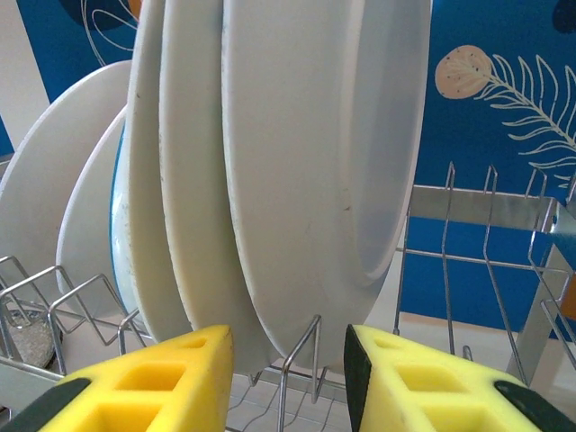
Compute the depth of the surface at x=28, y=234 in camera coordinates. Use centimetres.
17.8 centimetres.

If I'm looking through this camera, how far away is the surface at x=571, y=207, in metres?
0.257 metres.

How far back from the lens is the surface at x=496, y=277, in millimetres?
420 millimetres.

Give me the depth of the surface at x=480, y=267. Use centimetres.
42.3 centimetres.

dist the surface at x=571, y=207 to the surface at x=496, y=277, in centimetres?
18.7 centimetres.

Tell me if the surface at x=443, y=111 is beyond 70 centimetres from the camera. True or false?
False.

